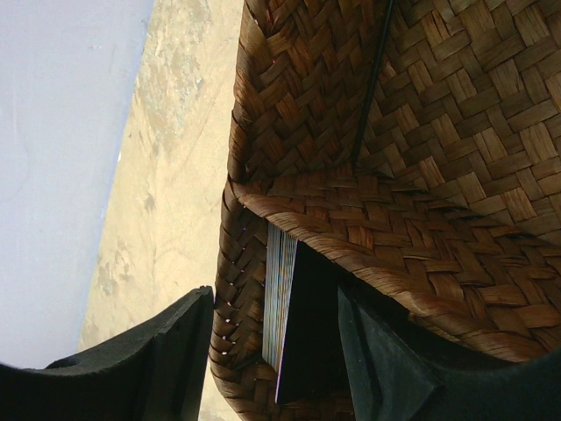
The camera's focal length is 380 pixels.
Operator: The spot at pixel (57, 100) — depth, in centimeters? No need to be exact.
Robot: About 31 centimeters.
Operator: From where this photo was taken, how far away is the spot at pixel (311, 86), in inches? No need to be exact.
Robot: Around 5 inches.
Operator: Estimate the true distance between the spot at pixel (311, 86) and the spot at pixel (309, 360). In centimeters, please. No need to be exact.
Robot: I'd say 10 centimeters.
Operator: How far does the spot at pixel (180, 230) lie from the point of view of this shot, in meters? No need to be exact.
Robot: Roughly 0.33 meters from the viewpoint.
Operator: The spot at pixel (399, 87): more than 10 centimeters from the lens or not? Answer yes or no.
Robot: yes
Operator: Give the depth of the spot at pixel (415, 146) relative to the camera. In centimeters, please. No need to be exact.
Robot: That's 16 centimeters.
